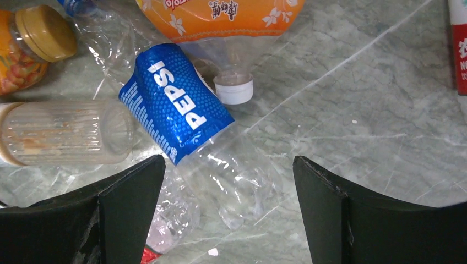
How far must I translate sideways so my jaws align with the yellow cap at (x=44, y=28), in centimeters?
Lining my fingers up with the yellow cap at (x=44, y=28) takes a sideways move of 13.6 cm to the left.
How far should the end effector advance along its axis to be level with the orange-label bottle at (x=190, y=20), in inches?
Counting only the direction the gripper points, the orange-label bottle at (x=190, y=20) is ahead of the jaw tips by 2.2 in.
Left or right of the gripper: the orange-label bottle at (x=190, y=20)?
To reach the orange-label bottle at (x=190, y=20), the hand has to go left.
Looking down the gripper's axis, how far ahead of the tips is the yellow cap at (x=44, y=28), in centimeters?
Depth-wise, along the approach, the yellow cap at (x=44, y=28) lies in front of the fingers by 8.6 cm.
